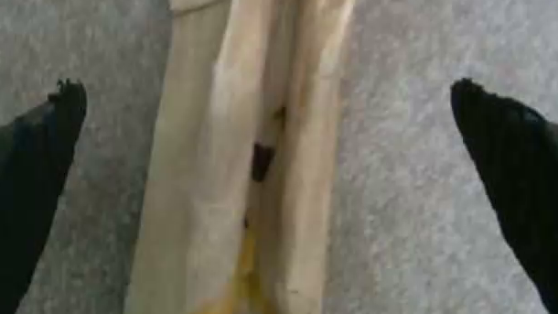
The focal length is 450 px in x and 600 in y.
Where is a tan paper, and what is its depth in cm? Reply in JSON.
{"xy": [224, 297], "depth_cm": 11.4}
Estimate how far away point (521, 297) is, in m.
0.222
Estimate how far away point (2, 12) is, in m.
0.141
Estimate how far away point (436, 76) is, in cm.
21.5
